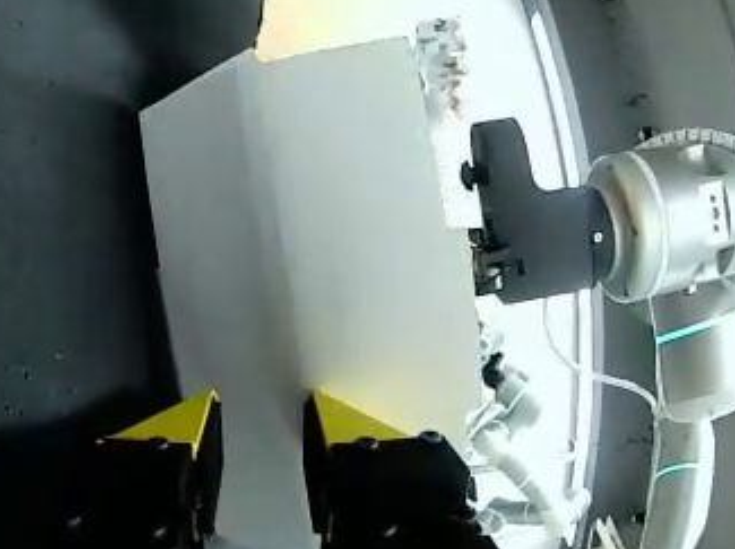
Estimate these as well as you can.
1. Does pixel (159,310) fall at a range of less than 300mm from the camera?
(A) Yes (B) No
A
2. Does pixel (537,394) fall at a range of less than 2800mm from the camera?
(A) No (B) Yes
B
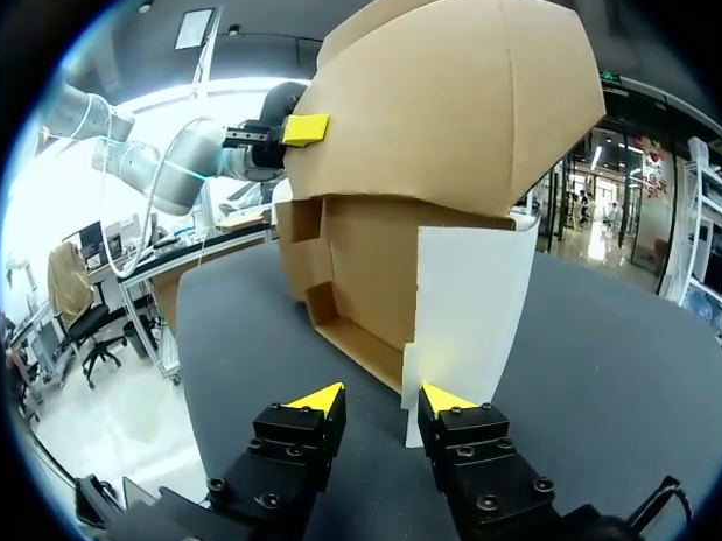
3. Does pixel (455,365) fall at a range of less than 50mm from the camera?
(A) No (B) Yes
A
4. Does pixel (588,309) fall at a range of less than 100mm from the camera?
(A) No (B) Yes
A
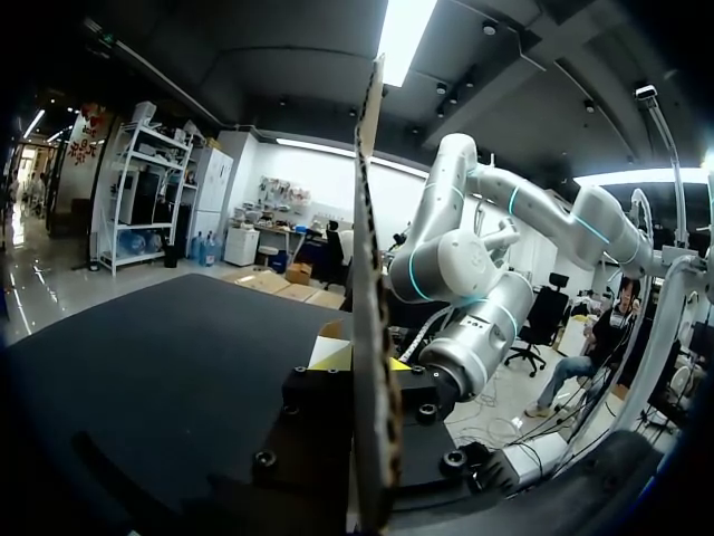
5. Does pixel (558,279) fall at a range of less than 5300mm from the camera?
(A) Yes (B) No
A
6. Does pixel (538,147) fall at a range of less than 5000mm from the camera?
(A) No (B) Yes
B
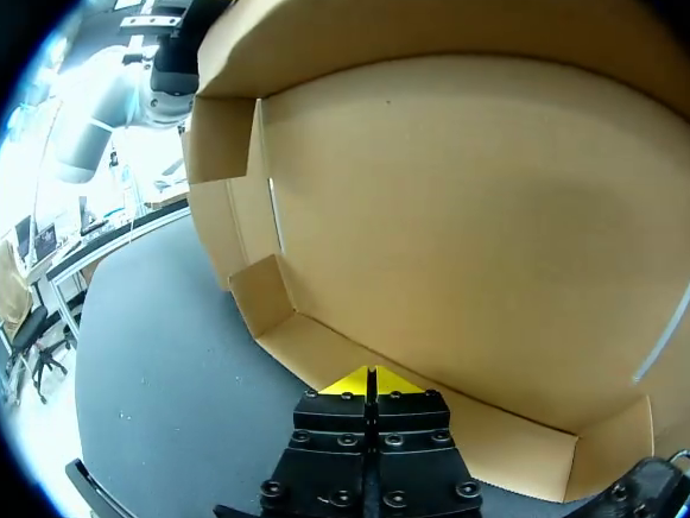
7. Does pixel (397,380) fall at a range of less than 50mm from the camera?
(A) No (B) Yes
A
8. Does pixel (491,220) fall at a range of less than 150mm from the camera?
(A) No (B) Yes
B
